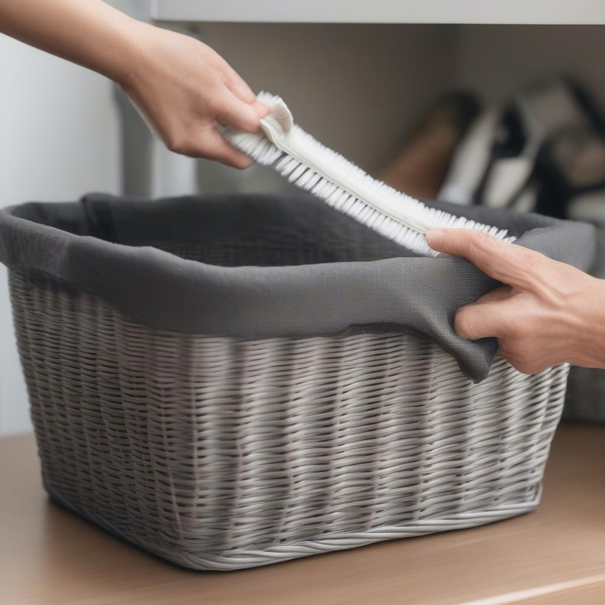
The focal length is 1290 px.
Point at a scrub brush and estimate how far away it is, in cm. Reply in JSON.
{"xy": [345, 181], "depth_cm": 97.6}
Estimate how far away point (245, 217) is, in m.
1.218
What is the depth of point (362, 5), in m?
1.158
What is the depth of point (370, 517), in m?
0.964
